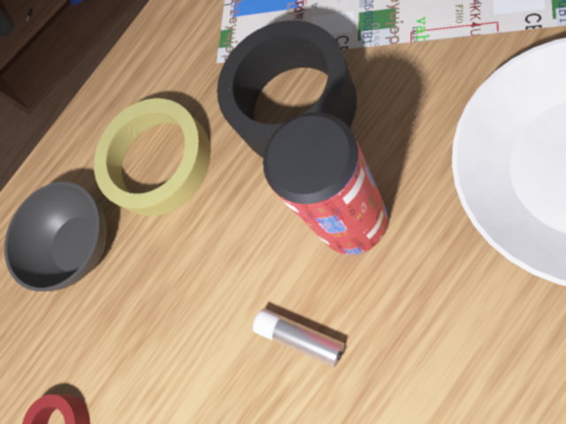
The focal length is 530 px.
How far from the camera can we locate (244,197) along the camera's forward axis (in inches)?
17.30

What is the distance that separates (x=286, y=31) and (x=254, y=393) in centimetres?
27.6

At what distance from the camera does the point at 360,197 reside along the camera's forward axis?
304mm

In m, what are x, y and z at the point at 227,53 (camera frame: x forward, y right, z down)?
(0.487, -0.050, -0.145)

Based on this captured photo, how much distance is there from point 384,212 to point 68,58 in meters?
1.761

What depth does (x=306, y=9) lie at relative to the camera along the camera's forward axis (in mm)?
475

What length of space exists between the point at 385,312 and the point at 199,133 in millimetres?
209

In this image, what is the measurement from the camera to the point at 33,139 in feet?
5.930

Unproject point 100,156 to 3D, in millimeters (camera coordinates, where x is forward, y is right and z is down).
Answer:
(467, -160, -48)

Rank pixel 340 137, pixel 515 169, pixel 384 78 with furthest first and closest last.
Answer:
pixel 384 78 → pixel 515 169 → pixel 340 137

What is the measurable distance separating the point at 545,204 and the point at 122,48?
1.337 feet

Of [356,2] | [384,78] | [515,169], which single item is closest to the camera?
[515,169]

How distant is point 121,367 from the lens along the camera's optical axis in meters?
0.429

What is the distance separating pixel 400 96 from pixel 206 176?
6.80 inches

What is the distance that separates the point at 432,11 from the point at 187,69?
0.222 meters

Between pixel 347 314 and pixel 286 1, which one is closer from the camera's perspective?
pixel 347 314

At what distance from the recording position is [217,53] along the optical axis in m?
0.490

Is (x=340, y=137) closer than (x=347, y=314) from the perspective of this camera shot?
Yes

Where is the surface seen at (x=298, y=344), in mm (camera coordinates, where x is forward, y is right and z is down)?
(373, 11, 93)

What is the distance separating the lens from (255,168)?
444mm

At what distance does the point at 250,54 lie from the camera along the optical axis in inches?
16.70

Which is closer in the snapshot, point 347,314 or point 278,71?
point 347,314

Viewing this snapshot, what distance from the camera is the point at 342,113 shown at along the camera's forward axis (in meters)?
0.404
